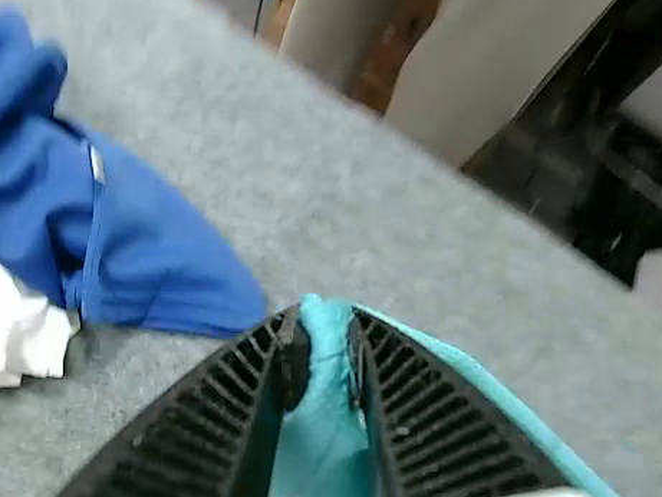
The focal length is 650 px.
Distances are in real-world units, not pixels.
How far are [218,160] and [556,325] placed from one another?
10.60 inches

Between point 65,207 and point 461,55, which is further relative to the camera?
point 461,55

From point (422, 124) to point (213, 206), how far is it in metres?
0.40

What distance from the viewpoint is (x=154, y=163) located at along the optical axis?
17.61 inches

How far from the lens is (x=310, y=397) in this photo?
128 mm

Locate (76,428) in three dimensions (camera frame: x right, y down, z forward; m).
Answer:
(-0.132, 0.094, 0.351)

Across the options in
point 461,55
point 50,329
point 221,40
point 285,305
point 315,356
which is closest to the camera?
point 315,356

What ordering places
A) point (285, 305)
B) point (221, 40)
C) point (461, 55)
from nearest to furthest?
point (285, 305) → point (221, 40) → point (461, 55)

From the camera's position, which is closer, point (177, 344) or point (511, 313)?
point (177, 344)

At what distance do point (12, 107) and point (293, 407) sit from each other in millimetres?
309

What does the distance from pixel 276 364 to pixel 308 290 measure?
0.31 m

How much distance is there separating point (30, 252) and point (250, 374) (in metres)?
0.26

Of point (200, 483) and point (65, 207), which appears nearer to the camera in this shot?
point (200, 483)

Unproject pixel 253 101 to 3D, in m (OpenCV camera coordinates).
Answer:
(-0.060, -0.113, 0.499)

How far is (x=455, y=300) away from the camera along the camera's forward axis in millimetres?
458

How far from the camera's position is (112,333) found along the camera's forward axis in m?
0.38

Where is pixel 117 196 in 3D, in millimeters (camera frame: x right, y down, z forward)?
(-120, -30, 370)

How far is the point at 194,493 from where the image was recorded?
8.6cm

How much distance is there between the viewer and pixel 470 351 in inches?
17.34

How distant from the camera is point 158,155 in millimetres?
451

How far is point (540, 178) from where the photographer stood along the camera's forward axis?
1443mm

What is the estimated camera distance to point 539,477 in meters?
0.09
